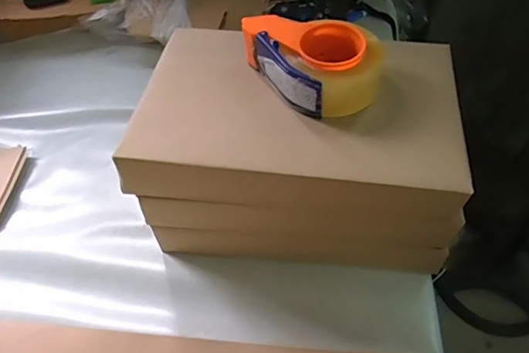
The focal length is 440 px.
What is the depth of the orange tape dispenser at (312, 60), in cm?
51.8
